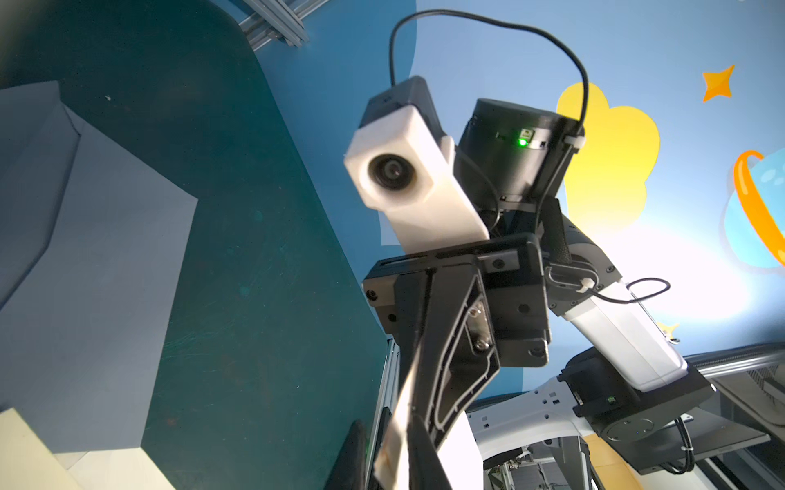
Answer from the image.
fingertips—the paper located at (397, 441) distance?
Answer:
8 mm
